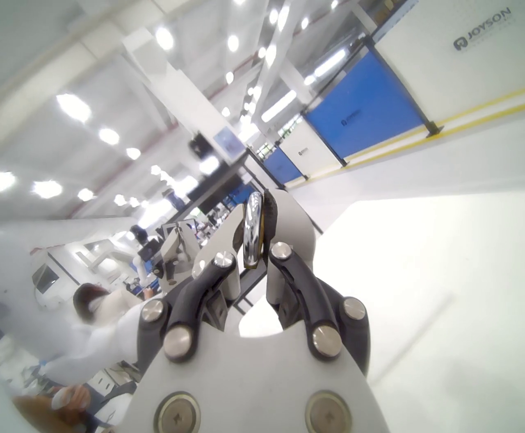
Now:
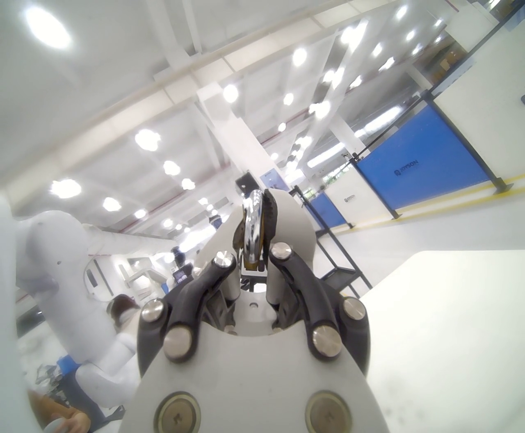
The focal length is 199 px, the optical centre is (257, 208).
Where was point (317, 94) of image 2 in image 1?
[263, 37]
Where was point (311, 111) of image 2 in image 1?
[261, 56]
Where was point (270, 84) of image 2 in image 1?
[209, 27]
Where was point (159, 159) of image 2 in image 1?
[93, 129]
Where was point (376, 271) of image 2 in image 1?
[327, 218]
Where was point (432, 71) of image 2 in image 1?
[377, 11]
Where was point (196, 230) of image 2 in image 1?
[155, 202]
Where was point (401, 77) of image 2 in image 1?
[347, 17]
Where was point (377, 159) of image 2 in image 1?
[326, 109]
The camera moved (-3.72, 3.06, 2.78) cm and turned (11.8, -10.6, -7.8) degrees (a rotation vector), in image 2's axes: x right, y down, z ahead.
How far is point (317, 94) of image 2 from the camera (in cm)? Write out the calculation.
Match in image 1: (263, 37)
Lens distortion: too large to triangulate
Estimated depth ≈ 529.5 cm
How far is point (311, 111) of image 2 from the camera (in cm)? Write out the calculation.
Match in image 1: (261, 56)
Lens distortion: small
With the camera's turn undone = (261, 56) rotated by (-11.8, 10.6, 7.8) degrees = (312, 114)
Shift in y = 114 - 111 = 3 px, too small to triangulate
Estimated depth ≈ 554.4 cm
